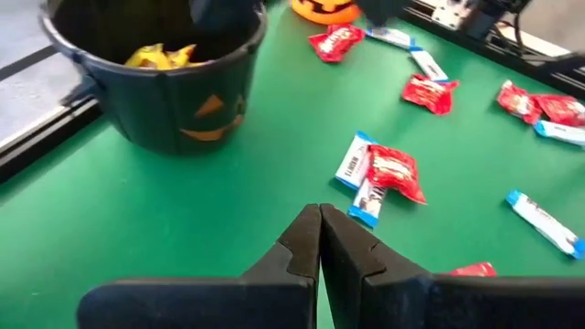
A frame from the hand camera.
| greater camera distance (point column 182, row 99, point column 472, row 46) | point column 472, row 46 |
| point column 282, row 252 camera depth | 7 centimeters |
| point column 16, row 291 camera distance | 23 centimeters |
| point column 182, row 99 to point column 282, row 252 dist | 20 centimeters |
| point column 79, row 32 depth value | 26 centimeters |
